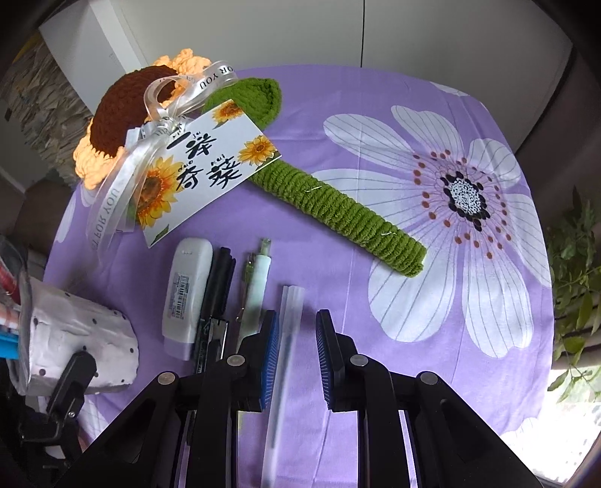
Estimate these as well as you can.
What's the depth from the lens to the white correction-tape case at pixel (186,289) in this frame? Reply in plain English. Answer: It's roughly 0.126 m from the lens.
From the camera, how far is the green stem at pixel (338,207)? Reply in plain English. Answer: 0.130 m from the camera.
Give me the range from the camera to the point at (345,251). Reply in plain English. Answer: 0.144 m or so.
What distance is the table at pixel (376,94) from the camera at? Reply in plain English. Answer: Estimated at 0.200 m.
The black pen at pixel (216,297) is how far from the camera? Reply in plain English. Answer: Approximately 0.131 m.
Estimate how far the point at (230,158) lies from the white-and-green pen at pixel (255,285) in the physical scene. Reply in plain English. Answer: My estimate is 0.086 m.
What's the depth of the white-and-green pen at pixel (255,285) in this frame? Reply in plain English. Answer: 0.135 m from the camera.
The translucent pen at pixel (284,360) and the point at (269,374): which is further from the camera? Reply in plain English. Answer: The more distant is the translucent pen at pixel (284,360).
